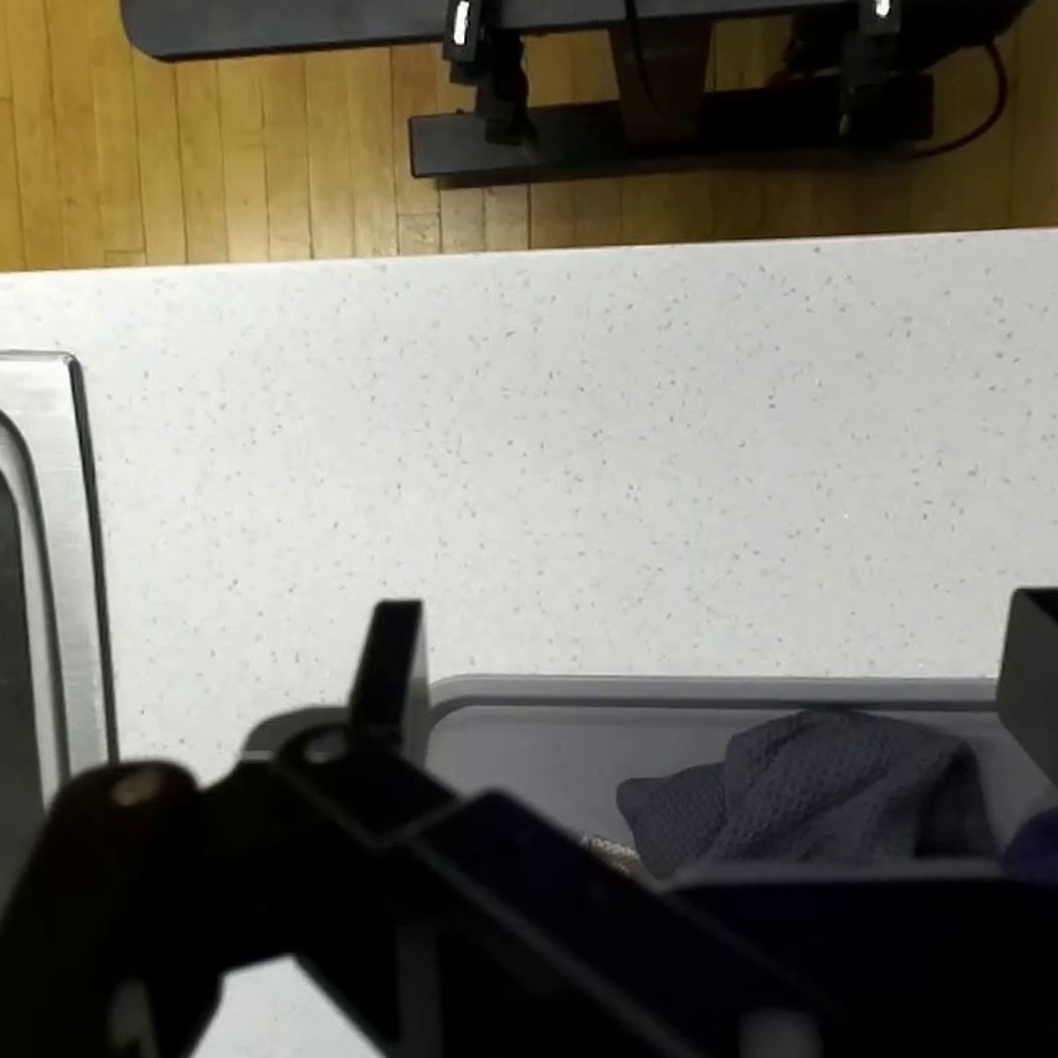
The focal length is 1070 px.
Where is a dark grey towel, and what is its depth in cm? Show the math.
Position in the image: (839, 788)
Edges: (617, 801), (978, 778)
Apparent size = sqrt((978 - 617)^2 + (801 - 778)^2) = 362 px
Physical size ≈ 17.1 cm
Distance = focal length * physical size / apparent size = 1070 * 17.1 / 362 = 50.5 cm
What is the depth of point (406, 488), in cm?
55.2
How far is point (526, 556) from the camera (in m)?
0.548
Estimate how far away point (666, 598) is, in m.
0.541
